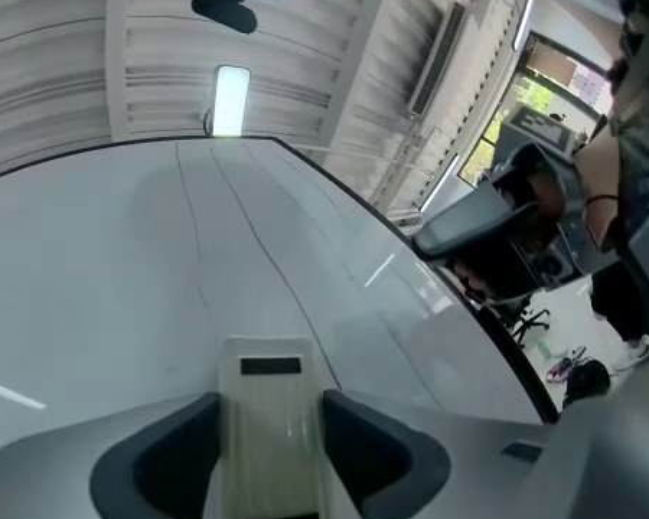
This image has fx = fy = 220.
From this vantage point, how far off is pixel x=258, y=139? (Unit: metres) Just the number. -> 0.541
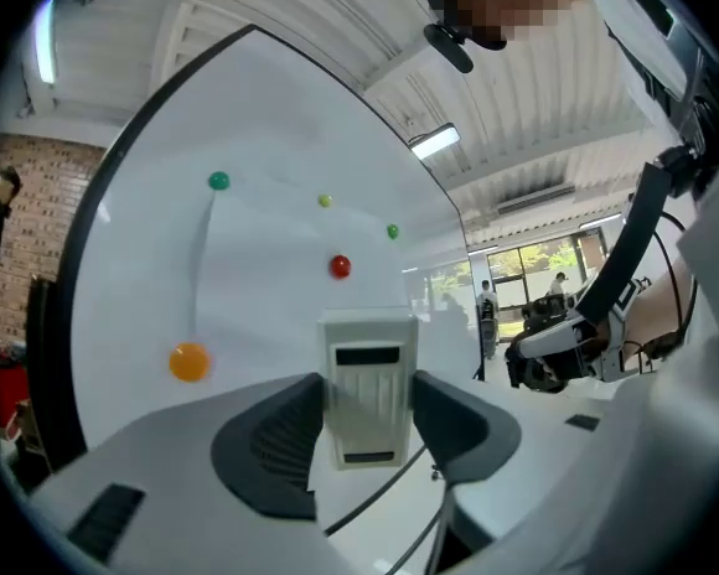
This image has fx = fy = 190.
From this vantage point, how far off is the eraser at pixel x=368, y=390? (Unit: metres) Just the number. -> 0.103
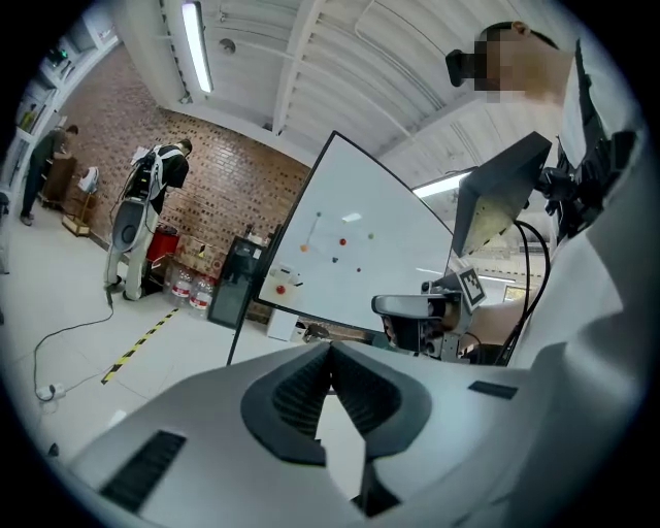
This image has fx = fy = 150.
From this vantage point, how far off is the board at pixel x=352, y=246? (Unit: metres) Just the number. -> 0.791
